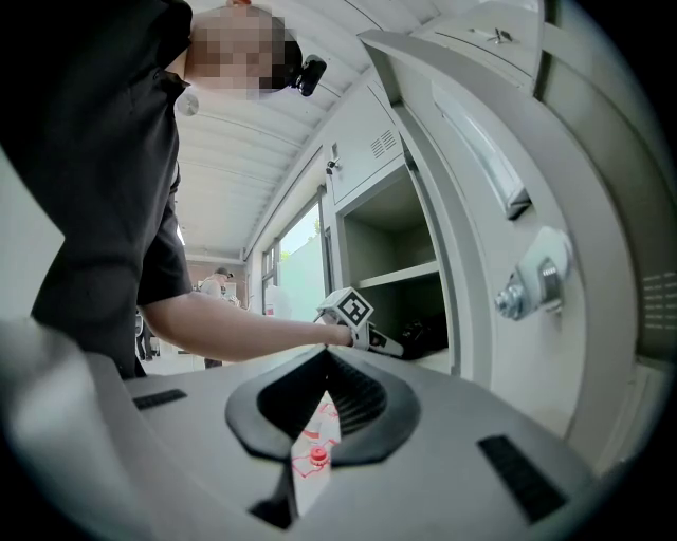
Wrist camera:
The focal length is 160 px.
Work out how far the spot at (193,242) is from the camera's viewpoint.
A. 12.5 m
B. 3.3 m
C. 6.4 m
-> B
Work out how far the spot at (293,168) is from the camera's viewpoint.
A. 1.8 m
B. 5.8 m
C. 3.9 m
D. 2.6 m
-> A
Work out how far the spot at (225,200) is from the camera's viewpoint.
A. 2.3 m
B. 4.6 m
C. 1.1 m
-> A
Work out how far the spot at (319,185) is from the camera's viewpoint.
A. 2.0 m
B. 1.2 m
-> A
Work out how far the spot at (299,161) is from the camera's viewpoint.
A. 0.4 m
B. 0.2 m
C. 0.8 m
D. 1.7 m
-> D
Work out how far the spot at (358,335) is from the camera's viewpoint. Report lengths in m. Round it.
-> 0.3 m
